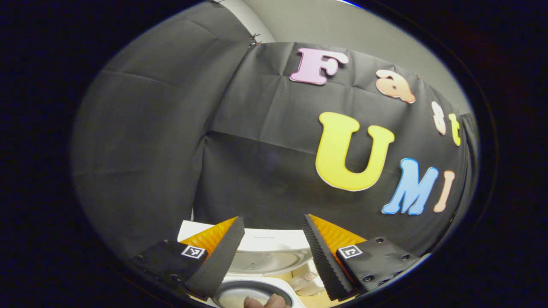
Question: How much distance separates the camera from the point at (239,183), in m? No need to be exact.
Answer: 0.63 m.

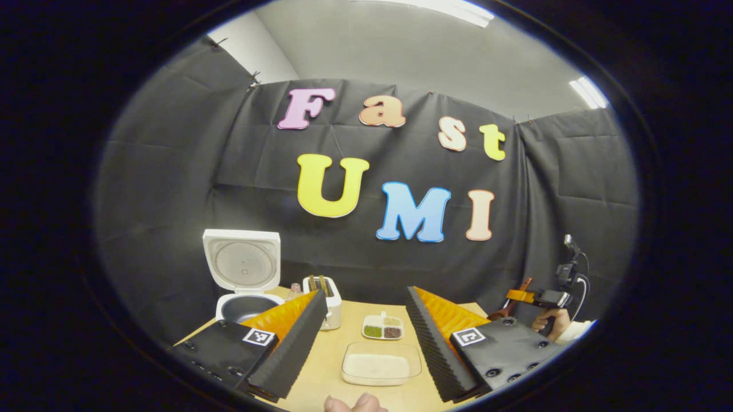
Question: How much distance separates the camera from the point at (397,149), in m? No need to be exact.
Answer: 0.92 m.

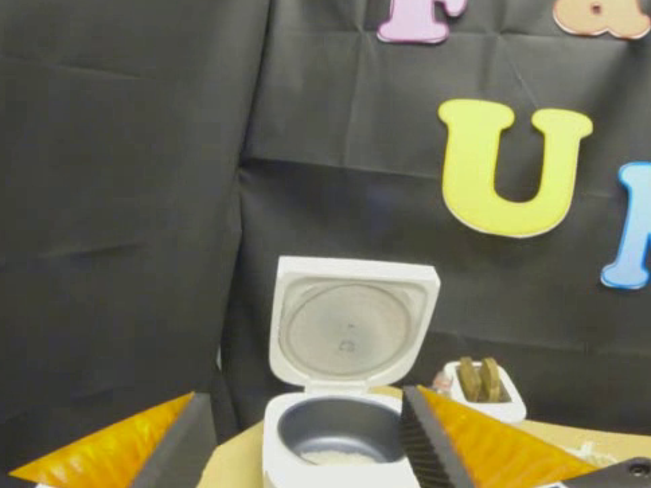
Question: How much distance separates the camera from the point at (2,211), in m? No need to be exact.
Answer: 0.61 m.

